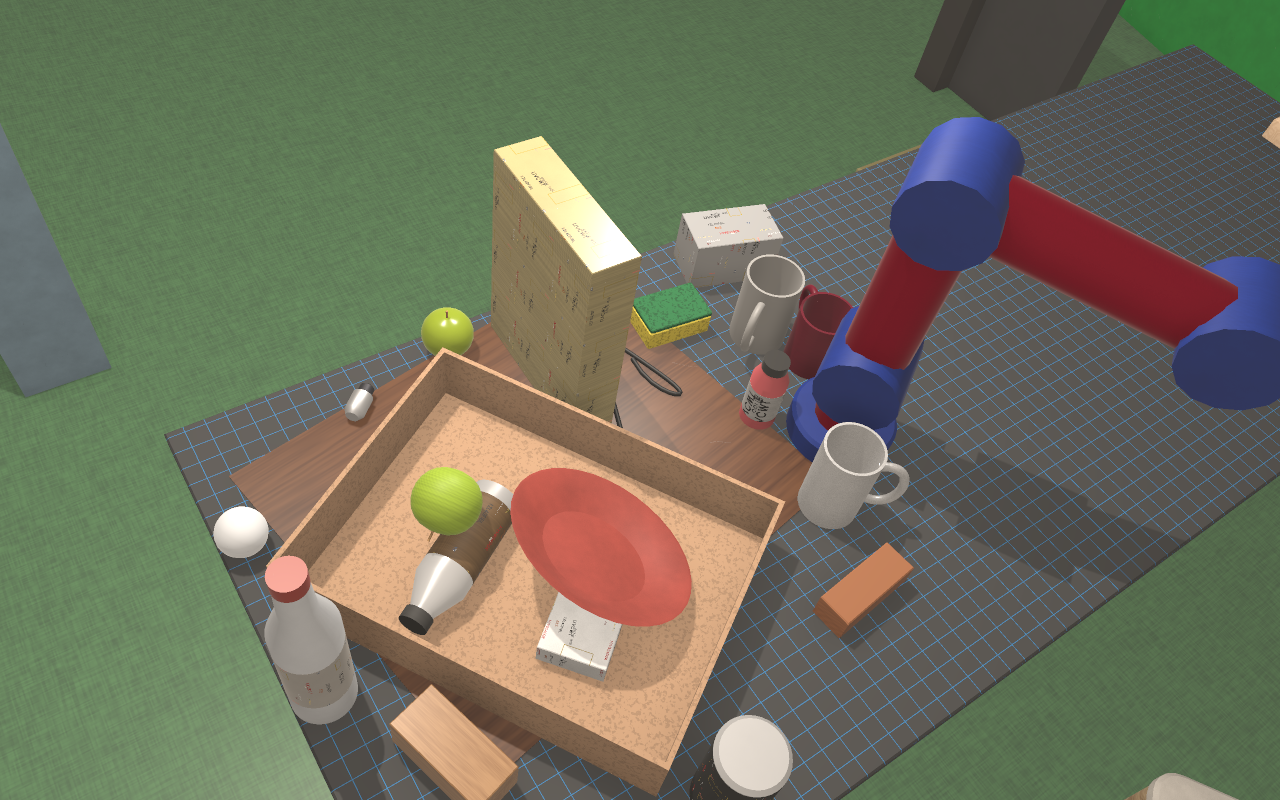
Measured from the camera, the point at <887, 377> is 1.014 m away.
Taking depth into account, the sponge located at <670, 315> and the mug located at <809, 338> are 0.168 m apart.
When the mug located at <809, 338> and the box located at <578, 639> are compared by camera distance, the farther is the mug.
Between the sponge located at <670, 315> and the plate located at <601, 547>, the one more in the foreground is the plate.
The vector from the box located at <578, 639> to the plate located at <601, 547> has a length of 0.100 m.
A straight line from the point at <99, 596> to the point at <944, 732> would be 1.638 m long.
